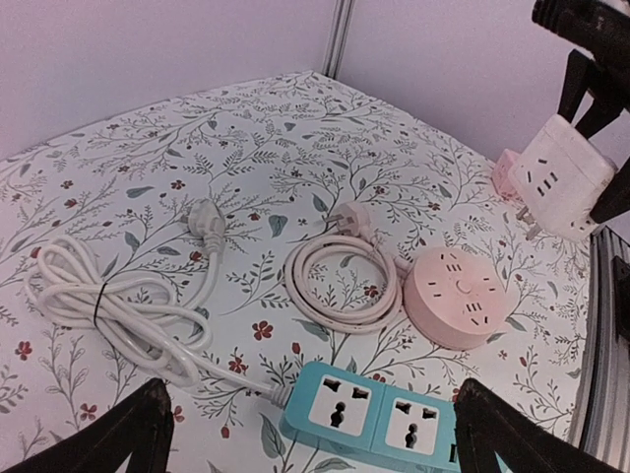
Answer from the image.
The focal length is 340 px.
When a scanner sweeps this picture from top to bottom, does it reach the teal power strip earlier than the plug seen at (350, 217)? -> No.
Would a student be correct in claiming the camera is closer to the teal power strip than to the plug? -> Yes.
